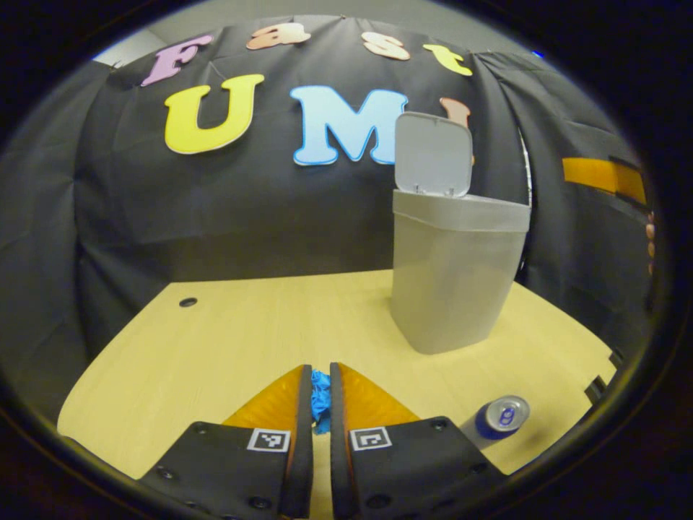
what depth is the grey bin @ (450, 282) at
I need it in cm. Round it.
34
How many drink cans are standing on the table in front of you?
One
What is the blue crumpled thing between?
Your gripper's two fingers
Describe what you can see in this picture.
A gripper holds something blue and crumpled over a light wooden table with a grey bin and a drink can on it, in front of a black curtain decorated with colourful letters.
